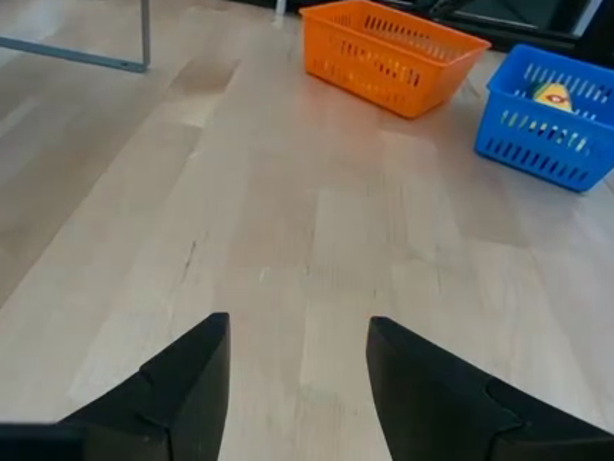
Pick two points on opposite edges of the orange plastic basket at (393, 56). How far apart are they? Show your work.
Physical span ~ 15.3 cm
Opposite edges: (305, 29), (459, 83)
Span in the image = sqrt((459 - 305)**2 + (83 - 29)**2) = 163 px
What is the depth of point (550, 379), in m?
0.222
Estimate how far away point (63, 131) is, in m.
0.341
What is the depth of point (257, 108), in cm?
40.3
